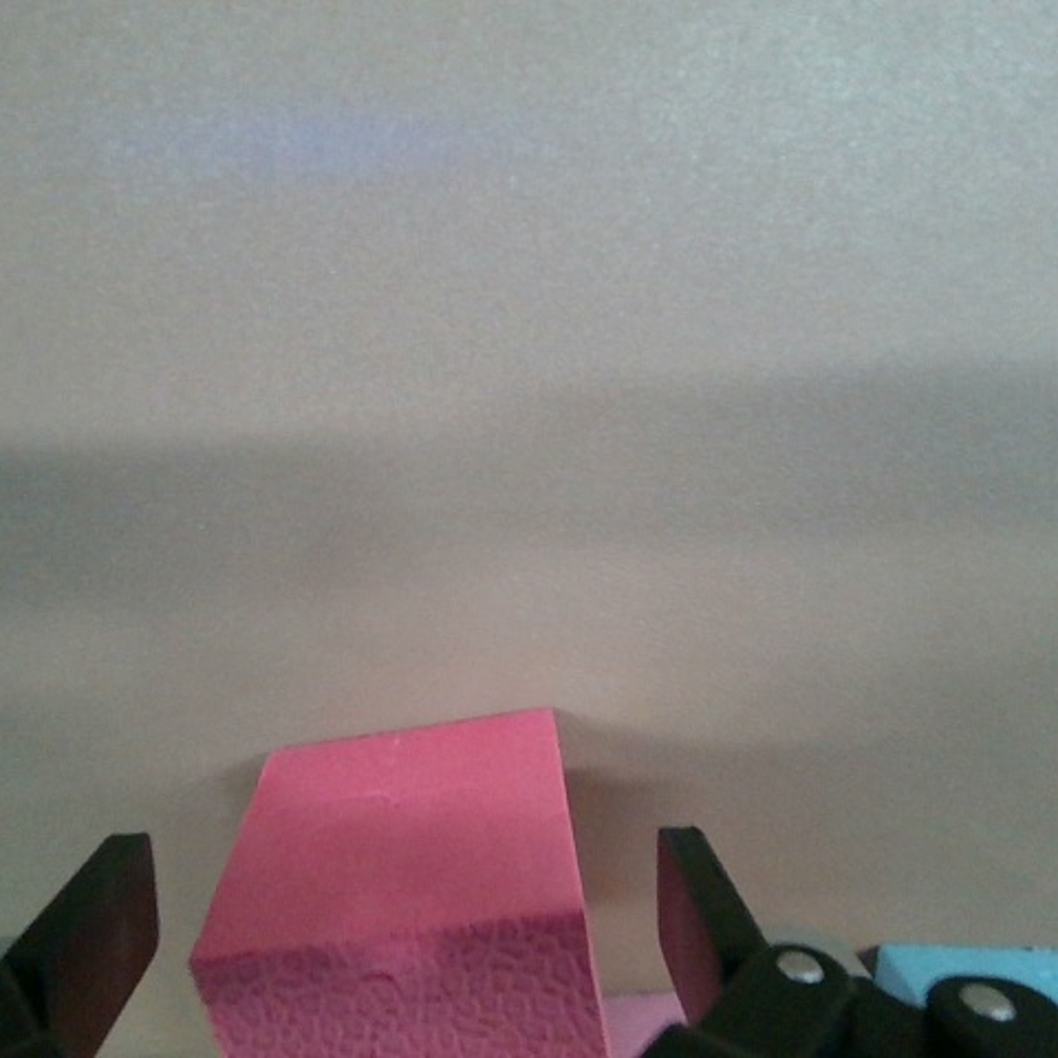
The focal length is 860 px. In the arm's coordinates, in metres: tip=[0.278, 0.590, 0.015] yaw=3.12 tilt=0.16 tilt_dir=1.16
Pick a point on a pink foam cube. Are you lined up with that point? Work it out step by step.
Pink foam cube: pixel (400, 915)
Spot straight below the gripper: (410, 842)
Error right in the picture ≈ 0.002 m
Error up in the picture ≈ 0.010 m (measured parallel to the ground, though from here the point appears below the landing spot)
Picture right, in the arm's axes = (cos(yaw), sin(yaw)) = (cos(3.12), sin(3.12)) = (-1.000, 0.022)
Picture up, in the arm's axes = (-sin(yaw), cos(yaw)) = (-0.022, -1.000)
Move = error right · picture right + error up · picture up = 0.002 · (-1.000, 0.022) + 0.010 · (-0.022, -1.000) = (-0.002, -0.010) m
Goal = tip + move = (0.278, 0.590) + (-0.002, -0.010) = (0.276, 0.580) m
Length of the move = √((-0.002)² + (-0.010)²) = 0.010 m
Lined up (within 0.02 m)? 0.010 < 0.02, so yes
